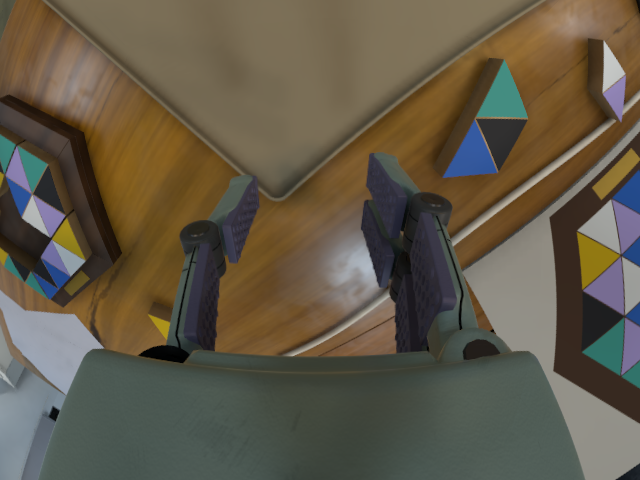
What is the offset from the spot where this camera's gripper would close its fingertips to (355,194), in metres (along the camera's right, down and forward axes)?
(0.031, -0.020, 0.083)

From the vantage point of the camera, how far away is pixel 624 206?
15.9 centimetres

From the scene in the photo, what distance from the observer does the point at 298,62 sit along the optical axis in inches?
6.01

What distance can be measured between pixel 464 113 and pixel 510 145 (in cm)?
4.2

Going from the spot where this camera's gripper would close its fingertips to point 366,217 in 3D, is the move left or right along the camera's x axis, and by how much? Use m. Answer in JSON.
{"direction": "right", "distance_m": 0.028}

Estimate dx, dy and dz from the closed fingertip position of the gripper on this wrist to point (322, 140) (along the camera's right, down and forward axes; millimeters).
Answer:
(6, -53, 54)

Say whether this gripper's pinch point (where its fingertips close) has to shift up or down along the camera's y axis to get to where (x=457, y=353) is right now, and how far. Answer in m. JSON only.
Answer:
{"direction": "down", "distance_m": 0.035}

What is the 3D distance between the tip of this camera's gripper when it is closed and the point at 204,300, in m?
0.071

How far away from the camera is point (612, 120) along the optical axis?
0.496 ft

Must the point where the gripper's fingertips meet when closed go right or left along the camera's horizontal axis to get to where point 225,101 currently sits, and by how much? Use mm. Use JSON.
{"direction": "left", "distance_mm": 59}

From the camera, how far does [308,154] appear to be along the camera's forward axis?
190 millimetres

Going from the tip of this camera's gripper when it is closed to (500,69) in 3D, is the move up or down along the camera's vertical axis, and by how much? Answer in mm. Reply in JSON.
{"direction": "up", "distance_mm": 97}

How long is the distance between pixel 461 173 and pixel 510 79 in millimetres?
79

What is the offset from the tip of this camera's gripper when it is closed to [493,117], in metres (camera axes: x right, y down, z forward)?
(0.123, -0.069, 0.026)

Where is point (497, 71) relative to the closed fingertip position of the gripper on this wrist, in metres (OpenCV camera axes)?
(0.121, -0.096, 0.008)

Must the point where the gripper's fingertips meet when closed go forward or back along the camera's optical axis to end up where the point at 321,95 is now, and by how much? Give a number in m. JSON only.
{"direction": "forward", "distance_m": 0.036}

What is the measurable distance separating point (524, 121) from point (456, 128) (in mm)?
55

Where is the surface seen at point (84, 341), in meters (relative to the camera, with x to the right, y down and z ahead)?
(-0.415, 0.179, 0.353)

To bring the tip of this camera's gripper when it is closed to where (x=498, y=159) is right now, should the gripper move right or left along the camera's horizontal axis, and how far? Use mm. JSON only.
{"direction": "right", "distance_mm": 135}

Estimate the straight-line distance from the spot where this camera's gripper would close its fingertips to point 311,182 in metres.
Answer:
0.082
